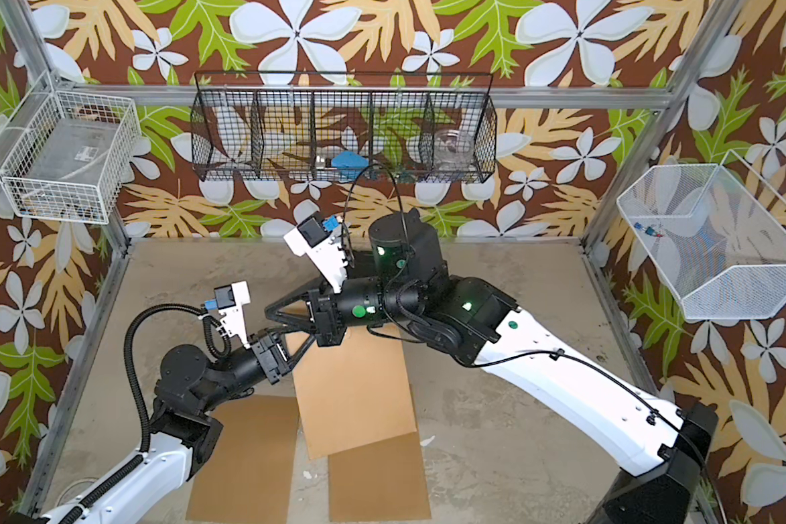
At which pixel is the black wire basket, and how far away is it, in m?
(280, 128), 1.018 m
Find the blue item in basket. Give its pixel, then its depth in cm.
(352, 165), 95.5 cm
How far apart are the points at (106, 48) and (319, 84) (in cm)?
39.3
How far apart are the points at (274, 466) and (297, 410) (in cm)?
24.7
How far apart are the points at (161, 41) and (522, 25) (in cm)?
64.5
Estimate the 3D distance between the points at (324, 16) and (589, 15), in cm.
45.9
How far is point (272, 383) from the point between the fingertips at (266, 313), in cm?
9.7
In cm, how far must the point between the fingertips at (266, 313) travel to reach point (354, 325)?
12.0
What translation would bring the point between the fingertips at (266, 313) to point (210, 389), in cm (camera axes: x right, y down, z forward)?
-7.1, 9.7, 0.3
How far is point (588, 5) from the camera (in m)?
0.842
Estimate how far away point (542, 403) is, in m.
0.496
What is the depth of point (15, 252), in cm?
86.0
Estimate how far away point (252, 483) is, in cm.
87.3
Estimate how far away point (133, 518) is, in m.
0.512
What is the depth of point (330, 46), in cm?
89.6
